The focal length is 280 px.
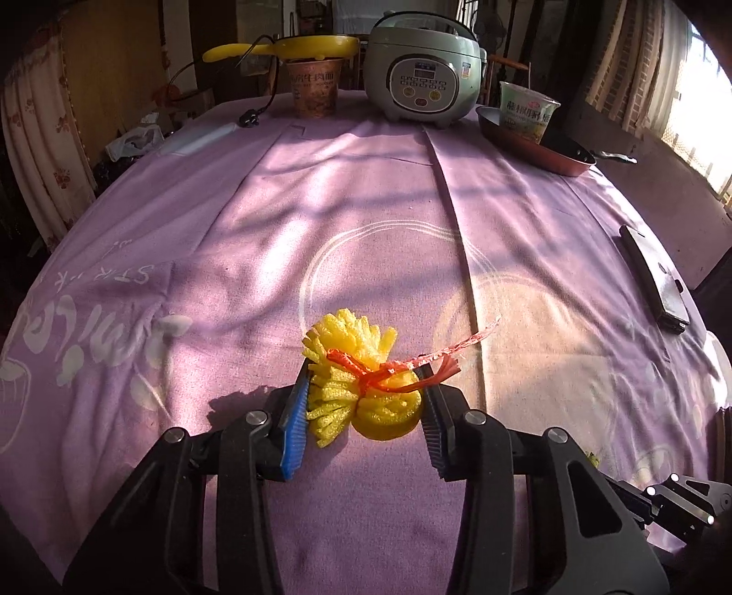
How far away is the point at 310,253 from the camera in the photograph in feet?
0.682

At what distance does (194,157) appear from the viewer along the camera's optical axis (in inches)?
13.16

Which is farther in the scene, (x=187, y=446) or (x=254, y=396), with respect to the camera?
(x=254, y=396)

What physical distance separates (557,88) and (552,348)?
5.707ft

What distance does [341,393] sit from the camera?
93 millimetres

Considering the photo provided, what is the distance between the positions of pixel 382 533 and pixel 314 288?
0.154 metres

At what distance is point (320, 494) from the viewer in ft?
0.363

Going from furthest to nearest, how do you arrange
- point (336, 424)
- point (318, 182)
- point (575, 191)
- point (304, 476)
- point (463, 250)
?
point (575, 191), point (318, 182), point (463, 250), point (304, 476), point (336, 424)

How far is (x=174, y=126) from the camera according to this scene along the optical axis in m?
1.396

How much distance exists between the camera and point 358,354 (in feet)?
0.337

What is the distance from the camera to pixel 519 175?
328 millimetres

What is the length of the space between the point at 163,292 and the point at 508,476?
0.234 meters

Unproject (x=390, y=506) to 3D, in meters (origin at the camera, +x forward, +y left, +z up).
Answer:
(0.108, -0.011, -0.104)

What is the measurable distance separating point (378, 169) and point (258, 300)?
20.7 cm

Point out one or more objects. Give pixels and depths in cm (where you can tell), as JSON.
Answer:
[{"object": "table", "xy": [320, 229], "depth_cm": 22.6}, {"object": "yellow foam net", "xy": [362, 380]}, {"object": "red mesh tie", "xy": [403, 366]}]

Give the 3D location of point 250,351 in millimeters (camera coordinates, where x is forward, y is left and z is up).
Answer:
(156, 70, -35)

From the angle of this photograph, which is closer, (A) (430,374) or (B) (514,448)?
(B) (514,448)

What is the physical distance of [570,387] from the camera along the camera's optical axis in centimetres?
14.6
